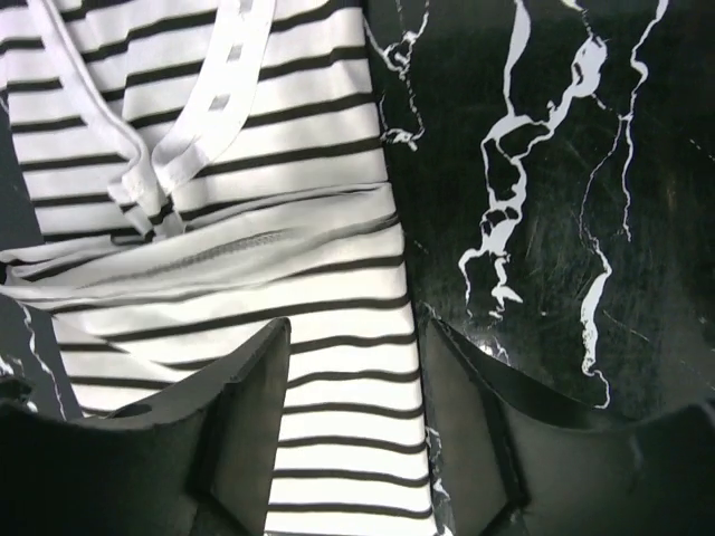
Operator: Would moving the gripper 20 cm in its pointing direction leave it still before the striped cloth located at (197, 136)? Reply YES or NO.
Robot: NO
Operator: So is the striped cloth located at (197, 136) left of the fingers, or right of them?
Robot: left
